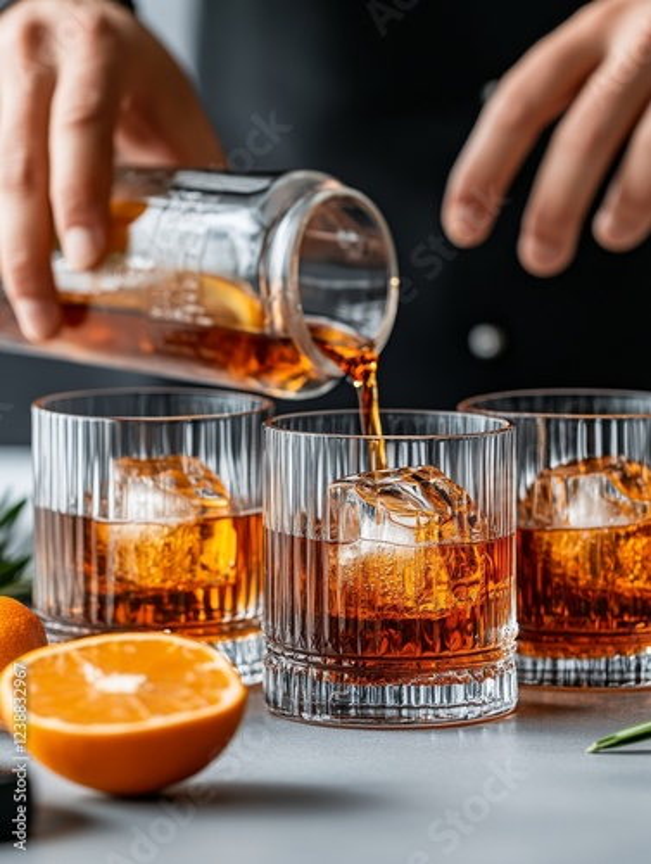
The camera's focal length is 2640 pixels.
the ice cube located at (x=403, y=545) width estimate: 51 mm
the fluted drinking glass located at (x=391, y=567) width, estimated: 79 mm
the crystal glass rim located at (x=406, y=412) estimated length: 83 mm
